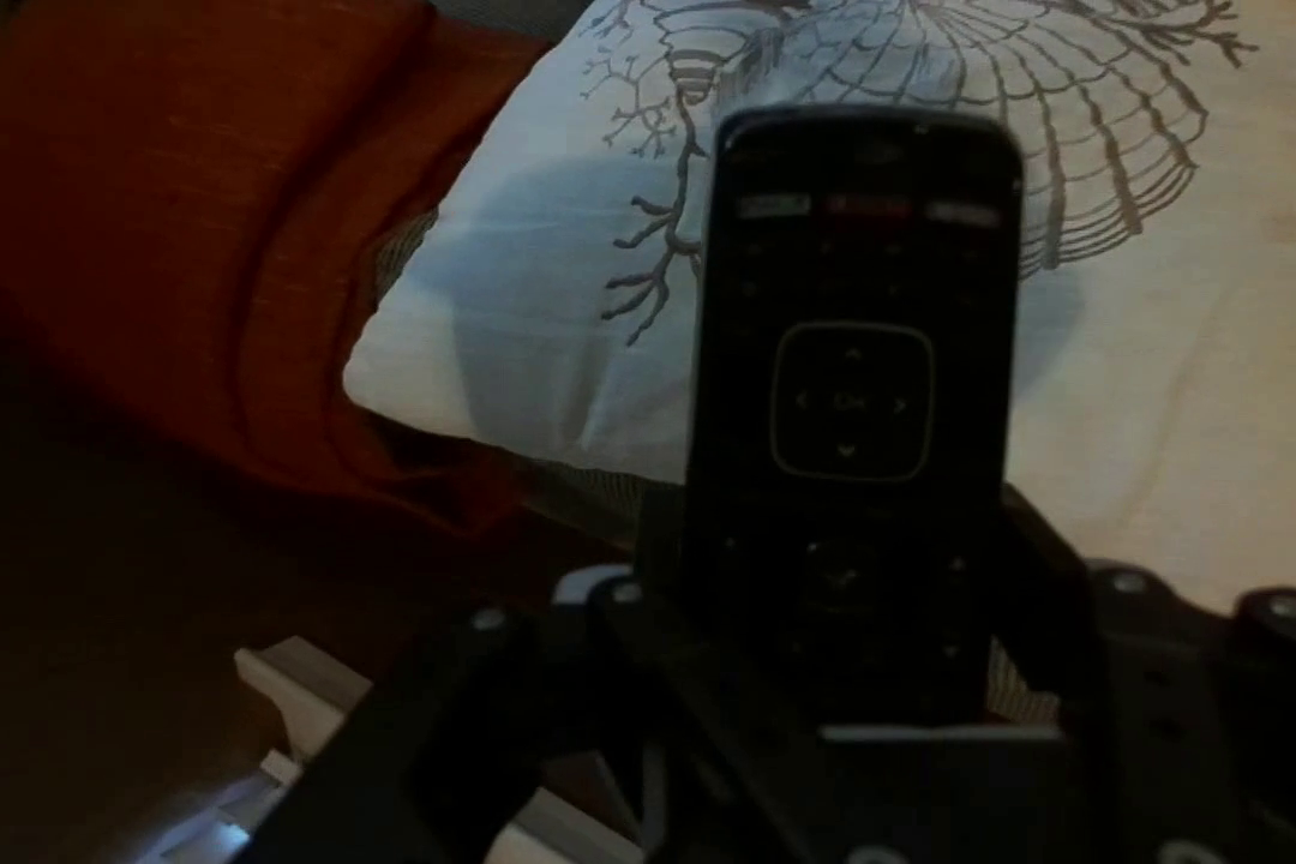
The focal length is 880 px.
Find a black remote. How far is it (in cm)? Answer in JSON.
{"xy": [862, 232], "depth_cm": 14.6}
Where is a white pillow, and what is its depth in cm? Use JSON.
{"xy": [1219, 445], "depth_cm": 28.0}
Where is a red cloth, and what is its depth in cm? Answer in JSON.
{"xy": [168, 157], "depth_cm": 55.9}
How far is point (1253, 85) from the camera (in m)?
0.336
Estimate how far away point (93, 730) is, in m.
0.681
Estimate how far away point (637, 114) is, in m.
0.368
